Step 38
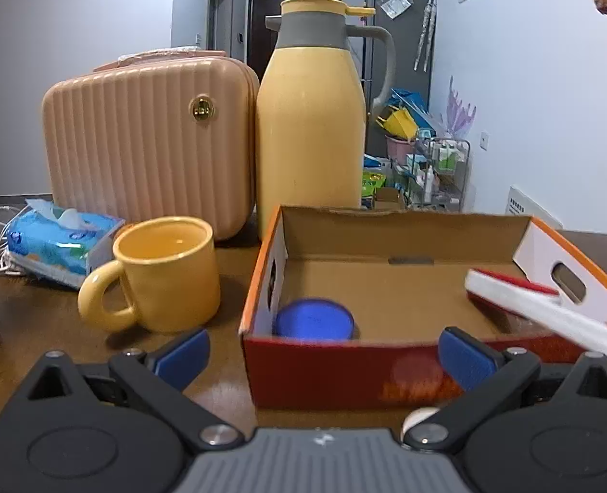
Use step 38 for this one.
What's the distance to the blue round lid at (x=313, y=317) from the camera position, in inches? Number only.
12.2
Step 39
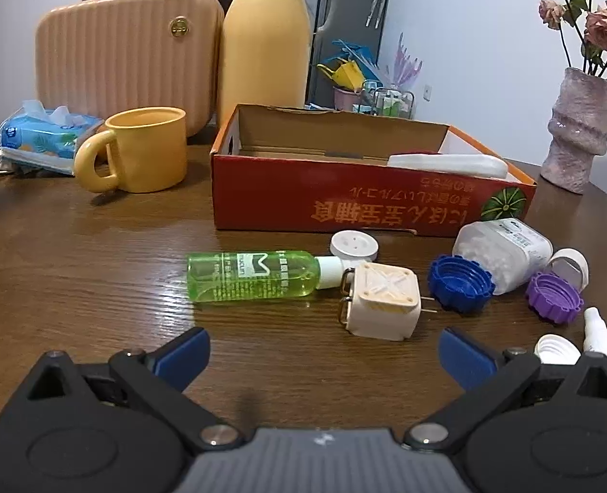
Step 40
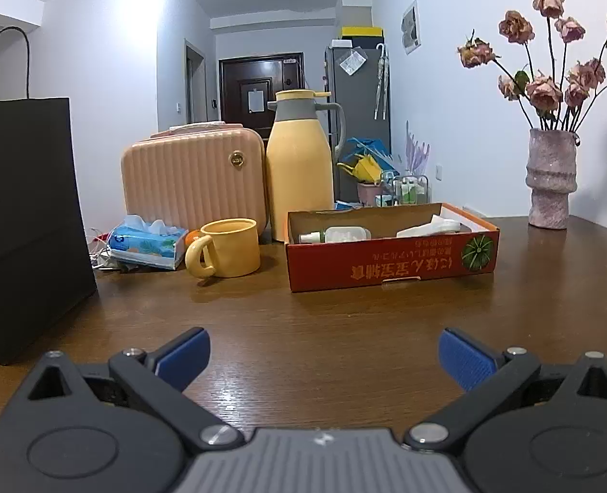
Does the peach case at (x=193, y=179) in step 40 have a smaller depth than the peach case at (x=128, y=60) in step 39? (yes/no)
No.
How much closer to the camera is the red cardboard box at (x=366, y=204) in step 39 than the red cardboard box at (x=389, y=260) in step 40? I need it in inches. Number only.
7.2
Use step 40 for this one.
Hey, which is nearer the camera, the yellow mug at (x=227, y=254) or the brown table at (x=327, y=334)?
brown table
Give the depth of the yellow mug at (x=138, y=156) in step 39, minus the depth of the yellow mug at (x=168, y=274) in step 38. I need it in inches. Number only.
2.4
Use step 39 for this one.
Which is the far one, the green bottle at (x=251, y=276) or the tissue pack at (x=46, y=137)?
tissue pack
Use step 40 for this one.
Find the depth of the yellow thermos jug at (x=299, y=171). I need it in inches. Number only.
27.4
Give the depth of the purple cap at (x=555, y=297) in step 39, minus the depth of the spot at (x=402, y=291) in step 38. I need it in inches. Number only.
-4.9
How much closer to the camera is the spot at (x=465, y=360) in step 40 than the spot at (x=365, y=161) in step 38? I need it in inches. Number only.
106.0
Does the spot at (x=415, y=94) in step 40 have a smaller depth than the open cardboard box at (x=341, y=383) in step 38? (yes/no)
No.
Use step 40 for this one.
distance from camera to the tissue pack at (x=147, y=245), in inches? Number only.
23.5
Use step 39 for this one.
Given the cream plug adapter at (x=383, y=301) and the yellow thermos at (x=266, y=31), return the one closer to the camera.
cream plug adapter
